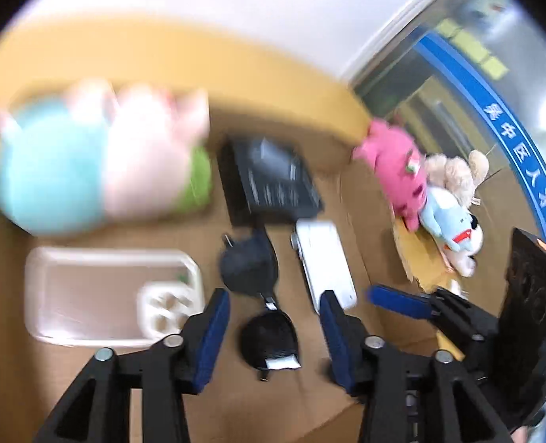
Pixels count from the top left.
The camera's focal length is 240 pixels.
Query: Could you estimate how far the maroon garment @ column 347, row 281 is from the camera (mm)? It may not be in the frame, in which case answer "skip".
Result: skip
Query: Let me check the distance from the white flat case @ column 326, row 269 to the surface at column 386, row 57. Use mm. It may not be in the frame, in which case answer "skip".
Result: 882 millimeters
Query: i need the depth for the pink plush @ column 399, row 170
Use mm. It may not be in the frame, in which case answer "skip".
Result: 405 millimeters
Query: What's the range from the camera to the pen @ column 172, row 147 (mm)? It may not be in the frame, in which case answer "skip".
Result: skip
